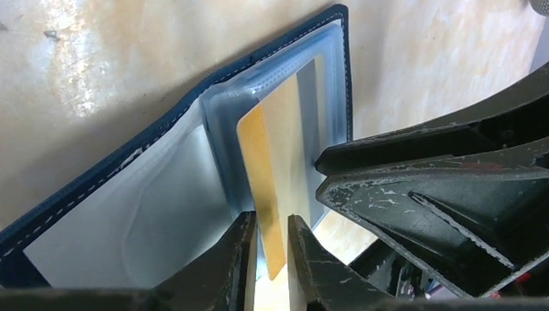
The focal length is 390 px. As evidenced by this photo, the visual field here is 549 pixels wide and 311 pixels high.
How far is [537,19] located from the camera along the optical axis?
457 mm

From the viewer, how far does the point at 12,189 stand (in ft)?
0.311

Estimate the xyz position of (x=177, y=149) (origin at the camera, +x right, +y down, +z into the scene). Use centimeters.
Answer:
(-3.1, -0.2, 12.3)

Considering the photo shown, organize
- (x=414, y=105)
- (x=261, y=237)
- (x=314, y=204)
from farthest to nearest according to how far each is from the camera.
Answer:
(x=414, y=105) > (x=314, y=204) > (x=261, y=237)

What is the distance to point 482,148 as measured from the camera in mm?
162

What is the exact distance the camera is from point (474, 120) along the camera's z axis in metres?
0.161

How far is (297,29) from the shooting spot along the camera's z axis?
0.504ft

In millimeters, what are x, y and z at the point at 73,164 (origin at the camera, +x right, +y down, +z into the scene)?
(-55, 2, 104)

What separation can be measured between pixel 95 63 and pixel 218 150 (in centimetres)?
4.8

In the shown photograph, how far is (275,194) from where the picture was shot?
0.152 m

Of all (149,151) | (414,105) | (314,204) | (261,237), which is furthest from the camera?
(414,105)

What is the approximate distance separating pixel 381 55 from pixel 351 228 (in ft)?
0.359

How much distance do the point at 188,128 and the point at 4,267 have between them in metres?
0.062

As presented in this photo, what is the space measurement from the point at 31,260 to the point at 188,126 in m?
0.057

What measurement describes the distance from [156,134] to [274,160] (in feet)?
0.153

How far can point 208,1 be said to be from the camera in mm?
121

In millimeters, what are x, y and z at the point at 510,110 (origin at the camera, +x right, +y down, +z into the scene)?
(95, -18, 157)

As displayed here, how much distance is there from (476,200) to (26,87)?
152 mm

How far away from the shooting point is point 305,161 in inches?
6.53

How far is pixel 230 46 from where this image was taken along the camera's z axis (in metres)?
0.133

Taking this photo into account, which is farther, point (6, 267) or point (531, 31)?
point (531, 31)

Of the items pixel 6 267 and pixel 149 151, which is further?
pixel 149 151

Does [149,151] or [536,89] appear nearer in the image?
[149,151]
